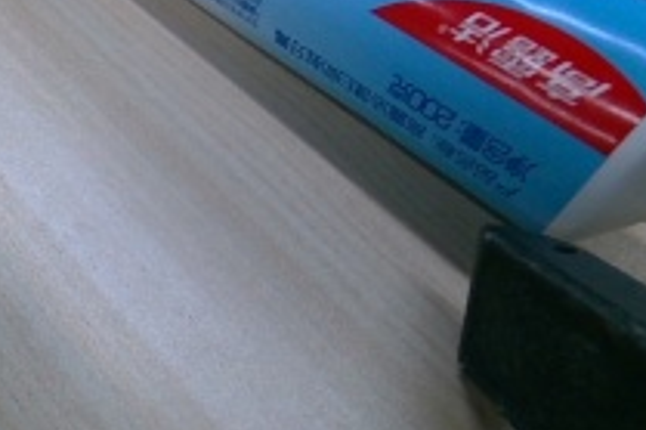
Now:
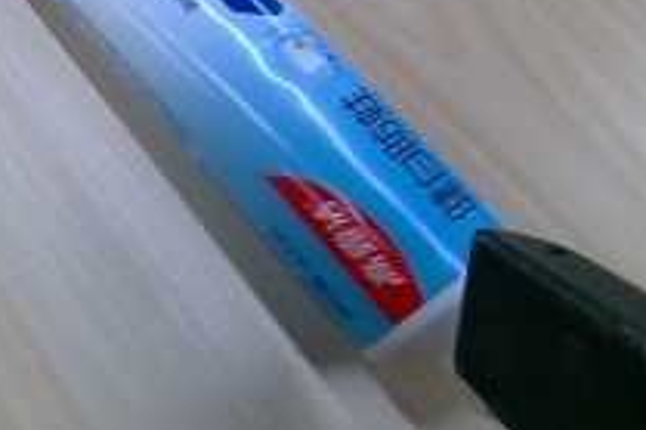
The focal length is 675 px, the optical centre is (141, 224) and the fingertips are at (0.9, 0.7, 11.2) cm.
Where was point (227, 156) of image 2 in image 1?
[316, 1]
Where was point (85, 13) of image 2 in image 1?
out of view
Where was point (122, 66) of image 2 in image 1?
out of view
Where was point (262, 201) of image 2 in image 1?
[373, 45]
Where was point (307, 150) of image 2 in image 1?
out of view
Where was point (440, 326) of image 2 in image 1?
out of view
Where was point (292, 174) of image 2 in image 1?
out of view
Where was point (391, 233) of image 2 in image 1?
[573, 32]
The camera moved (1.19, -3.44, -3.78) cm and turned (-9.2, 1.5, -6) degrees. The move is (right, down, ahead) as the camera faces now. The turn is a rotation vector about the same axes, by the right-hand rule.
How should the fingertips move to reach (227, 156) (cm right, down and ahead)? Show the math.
Match in image 1: (316, 1)
Lens distortion: small
Without the rotation = (316, 1) rotated by (9.2, -1.5, 6) degrees = (338, -104)
Shift in y = -104 - 156 = -260 px
Pixels from centre = -104 - 224 = -328 px
Depth = (focal length * move down - pixels from centre * move ahead) / shift = (675 * (-3.44) - (-328) * (-3.78)) / (-260) = (-2322 - 1239.84) / (-260) = -3561.84 / (-260) = 13.7 cm
Right of the camera = (x - centre x) * depth / focal length = (227 - 141) * 13.7 / 675 = 1.7 cm
Down from the camera = (y - centre y) * depth / focal length = (156 - 224) * 13.7 / 675 = -1.4 cm
Offset = (right, down, depth) - fingertips = (1.7, -1.4, 13.7) - (0.9, 0.7, 11.2) = (0.8, -2.1, 2.5) cm
Between the fingers? no
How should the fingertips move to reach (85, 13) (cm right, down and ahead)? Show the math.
Match in image 1: out of view, so can't triangulate
Depth: about 15.6 cm
Right of the camera = (x - centre x) * depth / focal length = (85 - 141) * 15.6 / 675 = -1.3 cm
Down from the camera = (y - centre y) * depth / focal length = (13 - 224) * 15.6 / 675 = -4.9 cm
Offset = (right, down, depth) - fingertips = (-1.3, -4.9, 15.6) - (0.9, 0.7, 11.2) = (-2.2, -5.6, 4.4) cm
Between the fingers? no
